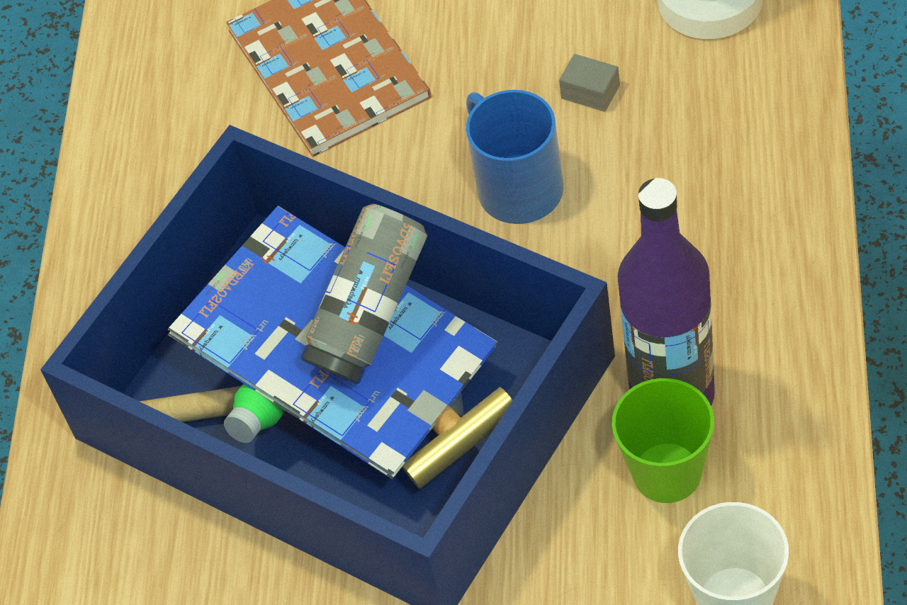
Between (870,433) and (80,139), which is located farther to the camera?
(80,139)

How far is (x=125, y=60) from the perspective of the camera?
2341mm

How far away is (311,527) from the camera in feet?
6.36

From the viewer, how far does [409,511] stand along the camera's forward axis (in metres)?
2.01

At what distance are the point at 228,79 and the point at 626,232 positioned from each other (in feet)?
1.48

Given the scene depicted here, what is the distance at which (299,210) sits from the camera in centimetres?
215.4

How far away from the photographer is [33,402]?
212.1cm

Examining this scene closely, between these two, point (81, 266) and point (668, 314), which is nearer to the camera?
point (668, 314)

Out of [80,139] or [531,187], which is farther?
[80,139]

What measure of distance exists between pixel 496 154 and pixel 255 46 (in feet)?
0.96

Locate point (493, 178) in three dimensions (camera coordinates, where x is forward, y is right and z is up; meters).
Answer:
(2.116, 0.037, 0.115)

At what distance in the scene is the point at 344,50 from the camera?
229.5 cm

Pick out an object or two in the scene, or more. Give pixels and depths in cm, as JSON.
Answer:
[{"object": "jar", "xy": [363, 292], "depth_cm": 194.7}, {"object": "cup", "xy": [733, 555], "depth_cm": 192.4}]

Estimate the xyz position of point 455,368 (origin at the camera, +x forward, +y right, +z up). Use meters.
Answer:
(2.014, 0.002, -0.058)

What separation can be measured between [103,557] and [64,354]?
18.4 cm

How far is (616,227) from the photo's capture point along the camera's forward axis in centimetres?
215.3

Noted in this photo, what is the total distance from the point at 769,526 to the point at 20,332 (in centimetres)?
142.9

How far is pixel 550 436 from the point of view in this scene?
2000 millimetres
